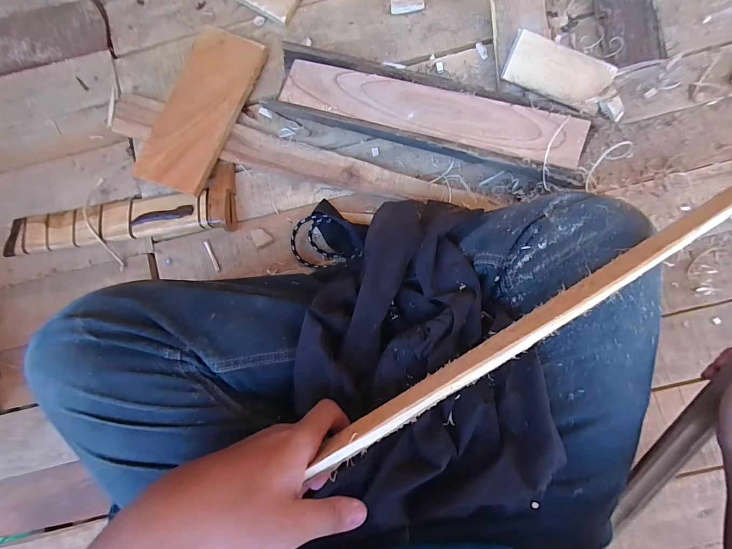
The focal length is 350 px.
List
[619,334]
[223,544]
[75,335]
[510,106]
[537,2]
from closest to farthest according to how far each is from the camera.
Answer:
[223,544] → [75,335] → [619,334] → [510,106] → [537,2]

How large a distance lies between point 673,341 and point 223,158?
2.178 ft

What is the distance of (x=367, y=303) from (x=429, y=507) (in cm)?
17.0

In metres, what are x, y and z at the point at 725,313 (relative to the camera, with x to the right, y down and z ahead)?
(0.473, 0.051, 0.464)

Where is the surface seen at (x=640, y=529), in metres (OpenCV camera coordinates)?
(0.361, 0.335, 0.464)

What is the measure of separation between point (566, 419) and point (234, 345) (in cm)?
28.4

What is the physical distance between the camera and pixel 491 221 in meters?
0.342

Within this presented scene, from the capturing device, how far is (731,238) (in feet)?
1.590

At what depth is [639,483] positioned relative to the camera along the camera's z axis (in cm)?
37.7

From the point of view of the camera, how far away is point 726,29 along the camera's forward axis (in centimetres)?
49.2

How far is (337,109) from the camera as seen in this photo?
1.519ft

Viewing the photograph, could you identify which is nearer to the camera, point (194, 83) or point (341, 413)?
point (341, 413)

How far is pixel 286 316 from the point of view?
326 millimetres

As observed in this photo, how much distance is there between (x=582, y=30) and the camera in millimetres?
501

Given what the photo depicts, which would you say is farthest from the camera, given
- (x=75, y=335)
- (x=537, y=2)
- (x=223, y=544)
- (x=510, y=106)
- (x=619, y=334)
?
(x=537, y=2)

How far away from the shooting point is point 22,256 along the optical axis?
51.6cm

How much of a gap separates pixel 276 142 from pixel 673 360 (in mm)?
614

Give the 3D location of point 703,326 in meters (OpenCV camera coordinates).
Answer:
(0.447, 0.069, 0.468)

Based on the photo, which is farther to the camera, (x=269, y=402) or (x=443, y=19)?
(x=443, y=19)

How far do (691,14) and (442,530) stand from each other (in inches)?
28.38

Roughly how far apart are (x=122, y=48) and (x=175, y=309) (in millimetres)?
499

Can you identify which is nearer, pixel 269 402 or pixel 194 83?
pixel 269 402

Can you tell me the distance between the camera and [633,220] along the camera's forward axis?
0.295 metres
